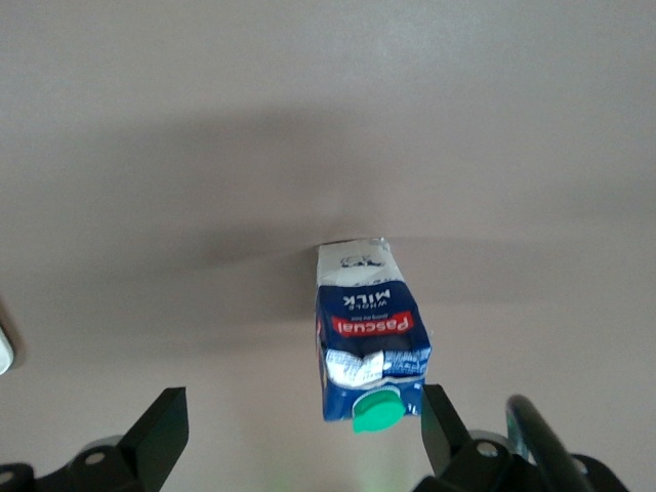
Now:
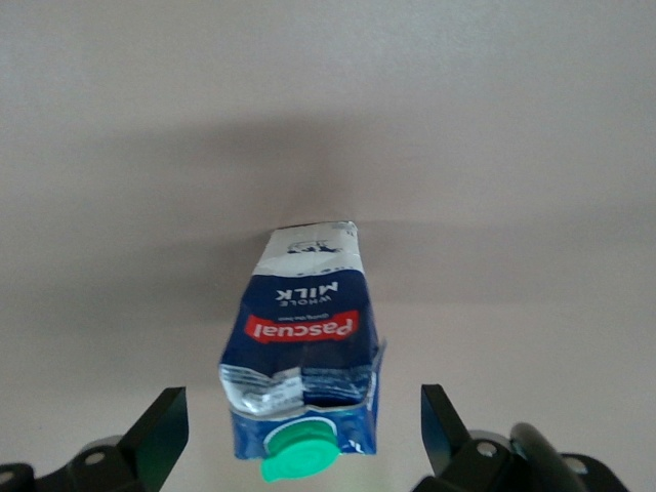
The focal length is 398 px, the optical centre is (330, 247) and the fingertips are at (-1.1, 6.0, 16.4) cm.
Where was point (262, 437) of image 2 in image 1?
[352, 402]
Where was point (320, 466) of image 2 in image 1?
[391, 422]
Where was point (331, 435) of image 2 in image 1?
[398, 399]
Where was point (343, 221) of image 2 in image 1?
[377, 238]
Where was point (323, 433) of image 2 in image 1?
[394, 397]
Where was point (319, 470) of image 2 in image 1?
[390, 425]
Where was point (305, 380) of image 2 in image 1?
[385, 360]
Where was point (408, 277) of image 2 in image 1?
[429, 282]
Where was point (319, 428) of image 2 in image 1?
[392, 394]
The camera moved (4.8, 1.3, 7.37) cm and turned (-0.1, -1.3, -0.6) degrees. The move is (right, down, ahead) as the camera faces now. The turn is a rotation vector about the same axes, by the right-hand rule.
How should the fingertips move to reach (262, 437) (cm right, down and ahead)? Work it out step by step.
Same point in image 1: (352, 402)
Lens distortion: small
Corrected for the turn = (352, 402) rotated by (0.1, 1.3, 0.6) degrees = (359, 402)
Disparity in x = 359 - 262 = 97 px
Pixels from centre = 359 - 330 = 29 px
Depth = (focal length * move right - pixels from centre * move ahead) / disparity = (398 * 4.8 - 29 * 7.37) / 97 = (1910.4 - 213.73) / 97 = 1696.67 / 97 = 17.5 cm
Right of the camera = (x - centre x) * depth / focal length = (262 - 330) * 17.5 / 398 = -3.0 cm
Down from the camera = (y - centre y) * depth / focal length = (437 - 247) * 17.5 / 398 = 8.4 cm
From the fingertips = (right, down, depth) - fingertips = (-3.0, 8.4, 17.5) - (-1.1, 6.0, 16.4) = (-1.9, 2.4, 1.1) cm
If I closed now, would that point be between the fingertips? no
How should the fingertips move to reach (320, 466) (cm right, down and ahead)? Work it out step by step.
Same point in image 1: (391, 422)
Lens distortion: small
Corrected for the turn = (391, 422) rotated by (0.1, 1.3, 0.6) degrees = (398, 422)
Disparity in x = 398 - 320 = 78 px
Pixels from centre = 398 - 330 = 68 px
Depth = (focal length * move right - pixels from centre * move ahead) / disparity = (398 * 4.8 - 68 * 7.37) / 78 = (1910.4 - 501.16) / 78 = 1409.24 / 78 = 18.1 cm
Right of the camera = (x - centre x) * depth / focal length = (320 - 330) * 18.1 / 398 = -0.5 cm
Down from the camera = (y - centre y) * depth / focal length = (466 - 247) * 18.1 / 398 = 10.0 cm
From the fingertips = (right, down, depth) - fingertips = (-0.5, 10.0, 18.1) - (-1.1, 6.0, 16.4) = (0.6, 4.0, 1.7) cm
If I closed now, would that point be between the fingertips? no
